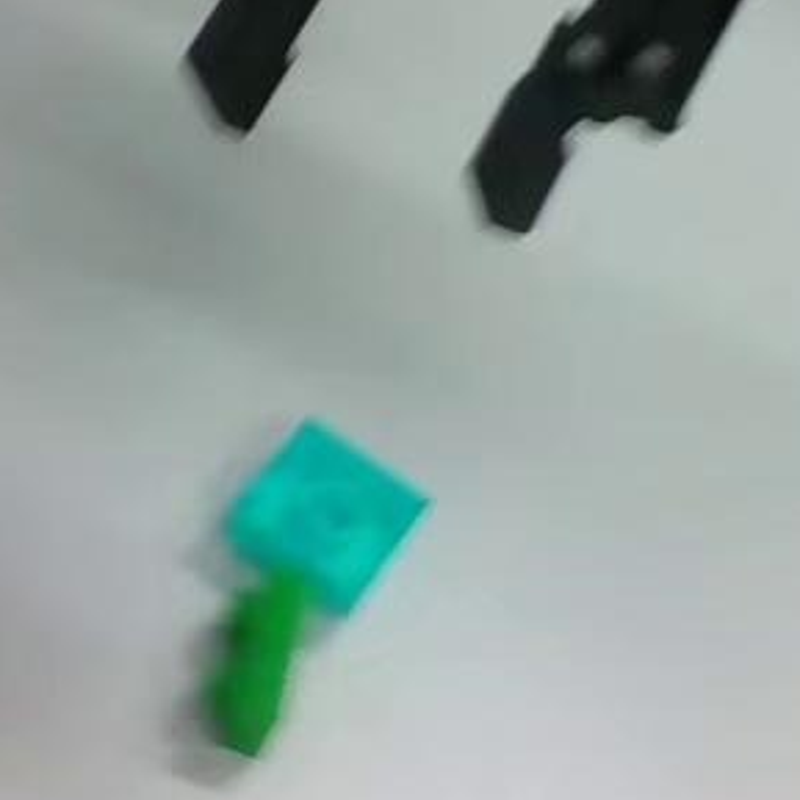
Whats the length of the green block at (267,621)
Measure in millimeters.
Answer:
32 mm
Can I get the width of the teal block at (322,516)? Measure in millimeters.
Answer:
30 mm
